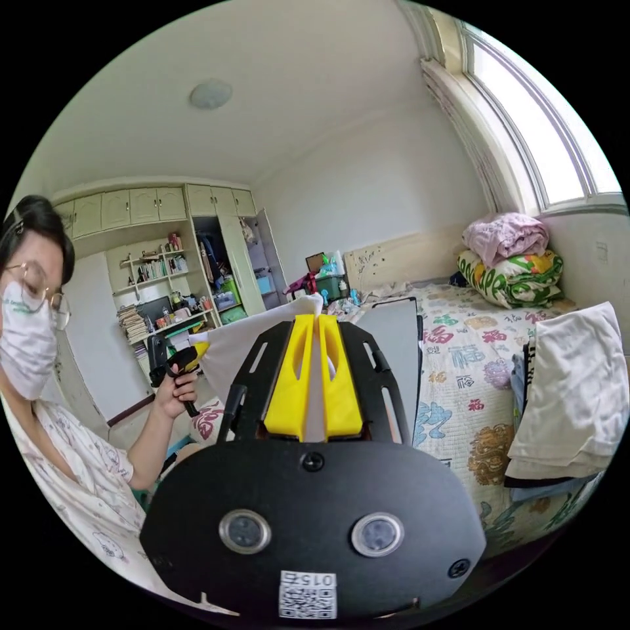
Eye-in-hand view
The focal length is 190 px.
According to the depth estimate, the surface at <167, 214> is 2.32 m from the camera.
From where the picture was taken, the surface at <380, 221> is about 2.69 m away.
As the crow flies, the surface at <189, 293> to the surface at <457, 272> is 4.67 m.
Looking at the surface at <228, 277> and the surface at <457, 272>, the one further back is the surface at <228, 277>.
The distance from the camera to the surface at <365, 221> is 2.81 m.
